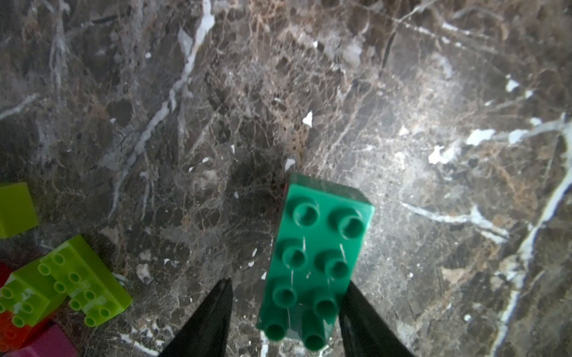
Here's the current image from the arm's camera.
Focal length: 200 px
Operator: Turn the picture a quarter turn clockwise: would the pink brick located at column 52, row 345 be above or below the dark green lego brick located at column 326, row 210?
Robot: Above
Operator: Were the dark green lego brick located at column 326, row 210 swapped with the pink brick located at column 52, row 345, would the dark green lego brick located at column 326, row 210 move toward the right side of the frame?
Robot: No
Operator: If a torch held at the camera lights two identical objects, which ends up lit more strongly, the pink brick located at column 52, row 345 or the dark green lego brick located at column 326, row 210?
Robot: The dark green lego brick
Operator: When handing tools across in bottom-to-top image order, which of the dark green lego brick located at column 326, row 210 or the pink brick located at column 52, row 345 passes over last?
Robot: The dark green lego brick
